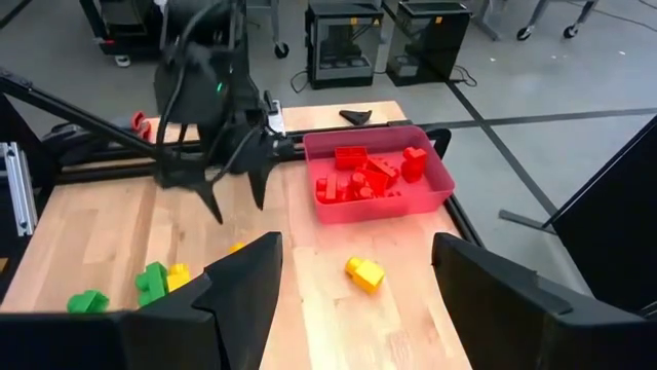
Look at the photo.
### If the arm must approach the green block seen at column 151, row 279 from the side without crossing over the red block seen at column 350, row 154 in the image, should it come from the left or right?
Left.

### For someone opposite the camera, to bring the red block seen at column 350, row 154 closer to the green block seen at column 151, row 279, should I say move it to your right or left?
Right.

